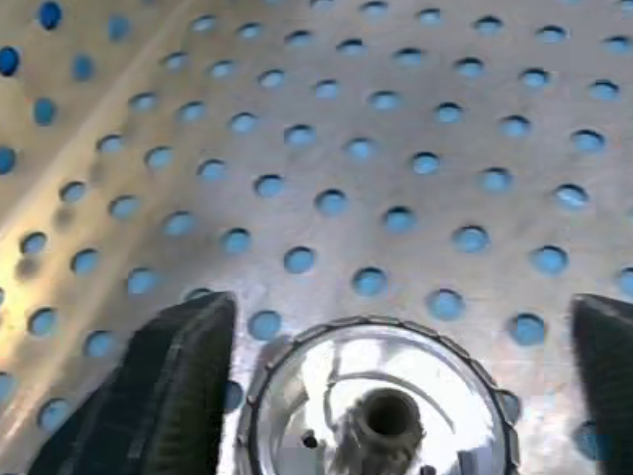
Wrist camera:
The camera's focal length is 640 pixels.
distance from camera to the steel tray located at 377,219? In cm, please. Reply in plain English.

The depth of the steel tray located at 377,219 is 13.9 centimeters.

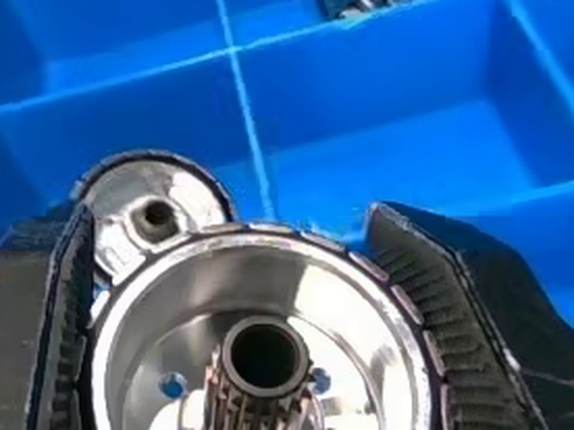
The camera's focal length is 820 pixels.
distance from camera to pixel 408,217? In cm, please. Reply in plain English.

The depth of pixel 408,217 is 9.7 centimeters.

